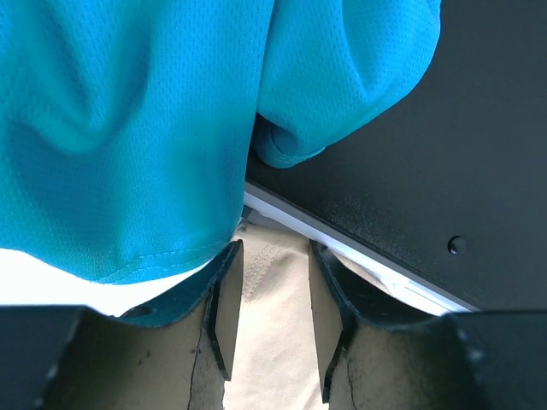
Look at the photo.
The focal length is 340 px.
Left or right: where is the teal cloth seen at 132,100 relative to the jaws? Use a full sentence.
Measured against the claw, the teal cloth seen at 132,100 lies left.

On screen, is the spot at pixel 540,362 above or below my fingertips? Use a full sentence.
The spot at pixel 540,362 appears below the fingertips in the frame.

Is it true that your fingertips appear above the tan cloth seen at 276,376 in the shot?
Yes.

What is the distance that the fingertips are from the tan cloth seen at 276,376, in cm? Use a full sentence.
The tan cloth seen at 276,376 sits 9.2 cm from the gripper's fingertips.

